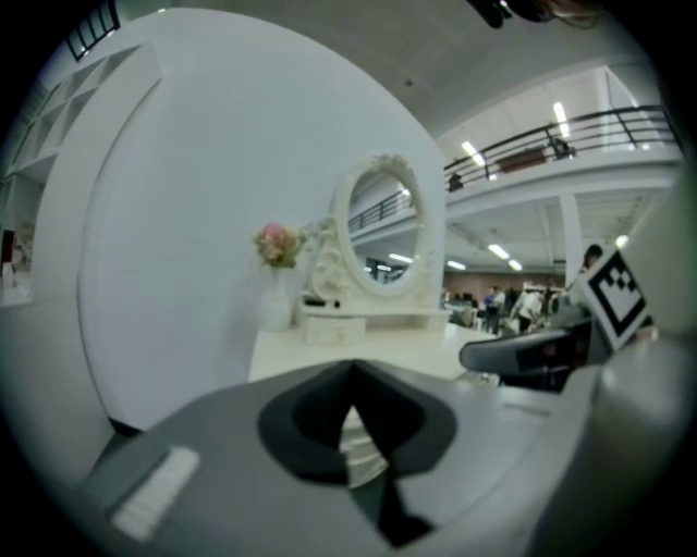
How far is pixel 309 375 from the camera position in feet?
0.25

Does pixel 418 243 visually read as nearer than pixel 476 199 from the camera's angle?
Yes

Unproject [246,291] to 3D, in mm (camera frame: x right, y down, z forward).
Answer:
(-353, 42, 506)

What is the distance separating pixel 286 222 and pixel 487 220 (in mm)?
3673

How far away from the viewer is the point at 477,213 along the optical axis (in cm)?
245.8

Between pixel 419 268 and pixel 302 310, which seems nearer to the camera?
pixel 302 310

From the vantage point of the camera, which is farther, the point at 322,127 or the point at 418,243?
the point at 418,243

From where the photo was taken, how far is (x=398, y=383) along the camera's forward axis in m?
0.07

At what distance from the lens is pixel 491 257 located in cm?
393.9

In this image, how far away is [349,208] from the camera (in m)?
0.62

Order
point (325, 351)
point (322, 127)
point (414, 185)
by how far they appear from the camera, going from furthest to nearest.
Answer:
point (414, 185)
point (322, 127)
point (325, 351)

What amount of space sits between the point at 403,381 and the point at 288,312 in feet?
1.55

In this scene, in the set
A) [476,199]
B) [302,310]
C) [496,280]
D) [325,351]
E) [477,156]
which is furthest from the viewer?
[496,280]

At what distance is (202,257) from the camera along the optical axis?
0.43 m

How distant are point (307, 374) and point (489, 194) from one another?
11.605ft

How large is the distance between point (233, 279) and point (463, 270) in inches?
235.82

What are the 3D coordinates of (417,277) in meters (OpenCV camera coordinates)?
(0.337, -0.005, 0.787)

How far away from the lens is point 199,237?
425 millimetres

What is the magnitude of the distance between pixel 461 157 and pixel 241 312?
5.96 metres

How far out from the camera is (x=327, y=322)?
0.42 metres

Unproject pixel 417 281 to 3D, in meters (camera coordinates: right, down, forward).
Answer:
(0.338, 0.012, 0.790)

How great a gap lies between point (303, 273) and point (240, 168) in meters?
0.46

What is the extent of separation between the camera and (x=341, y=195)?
588 mm
